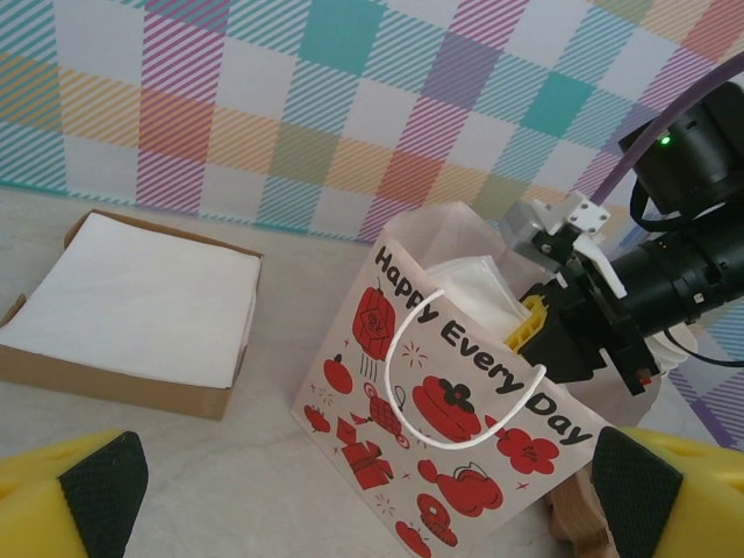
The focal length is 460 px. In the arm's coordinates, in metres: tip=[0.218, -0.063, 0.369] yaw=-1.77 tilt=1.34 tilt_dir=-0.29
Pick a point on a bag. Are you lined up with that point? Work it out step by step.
Bag: pixel (401, 465)
Going straight down, the gripper lands: below the image
Error right in the image ≈ 0.133 m
Error up in the image ≈ 0.152 m
Image right, in the arm's axes = (cos(yaw), sin(yaw)) = (cos(-1.77), sin(-1.77)) = (-0.198, -0.980)
Image up, in the arm's axes = (-sin(yaw), cos(yaw)) = (0.980, -0.198)
Move = error right × image right + error up × image up = 0.133 × (-0.198, -0.980) + 0.152 × (0.980, -0.198) = (0.123, -0.160) m
New position = tip + move = (0.218, -0.063) + (0.123, -0.160) = (0.341, -0.223) m
Length of the move = √(0.123² + (-0.160)²) = 0.202 m
Lined up (within 0.02 m)? 0.202 ≥ 0.02, so no
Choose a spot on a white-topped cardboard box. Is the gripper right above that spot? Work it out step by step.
White-topped cardboard box: pixel (40, 328)
Going straight down, the gripper lands: below the image
Error right in the image ≈ -0.199 m
Error up in the image ≈ 0.236 m
Image right, in the arm's axes = (cos(yaw), sin(yaw)) = (cos(-1.77), sin(-1.77)) = (-0.198, -0.980)
Image up, in the arm's axes = (-sin(yaw), cos(yaw)) = (0.980, -0.198)
Move = error right × image right + error up × image up = -0.199 × (-0.198, -0.980) + 0.236 × (0.980, -0.198) = (0.271, 0.148) m
New position = tip + move = (0.218, -0.063) + (0.271, 0.148) = (0.489, 0.085) m
Length of the move = √(0.271² + 0.148²) = 0.309 m
Lined up (within 0.02 m)? 0.309 ≥ 0.02, so no
